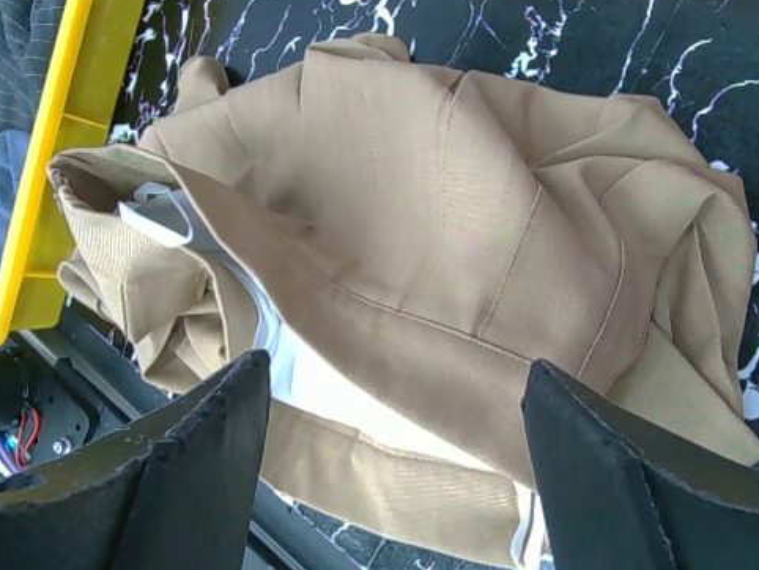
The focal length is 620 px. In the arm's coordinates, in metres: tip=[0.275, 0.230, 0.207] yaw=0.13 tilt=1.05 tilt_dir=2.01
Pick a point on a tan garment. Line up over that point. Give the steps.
Tan garment: pixel (449, 227)
Spot straight below the gripper: (505, 362)
Offset right in the image ≈ -0.031 m
Offset up in the image ≈ 0.056 m
Image right, in the arm's axes = (cos(yaw), sin(yaw)) = (cos(0.13), sin(0.13)) = (0.992, 0.130)
Image up, in the arm's axes = (-sin(yaw), cos(yaw)) = (-0.130, 0.992)
Move = offset right × image right + offset up × image up = -0.031 × (0.992, 0.130) + 0.056 × (-0.130, 0.992) = (-0.038, 0.052) m
Target = tip + move = (0.275, 0.230) + (-0.038, 0.052) = (0.237, 0.282) m
Distance to move = √((-0.038)² + 0.052²) = 0.064 m
Lined up already (within 0.02 m)? 0.064 ≥ 0.02, so no
